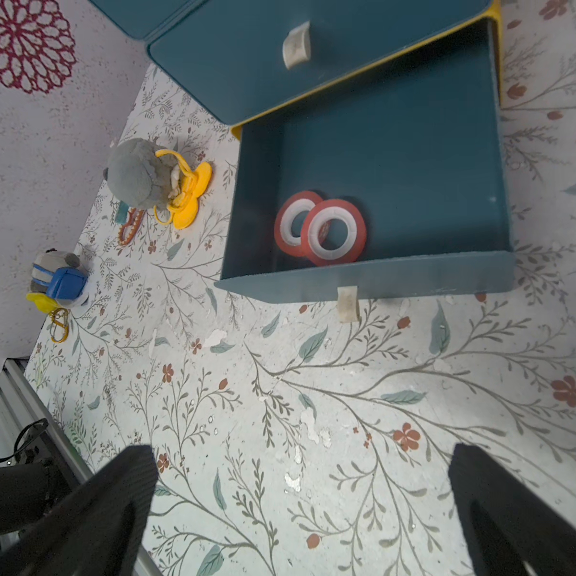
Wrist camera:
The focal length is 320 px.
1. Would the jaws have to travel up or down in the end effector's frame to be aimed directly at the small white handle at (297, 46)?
up
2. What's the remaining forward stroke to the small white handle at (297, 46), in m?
0.139 metres
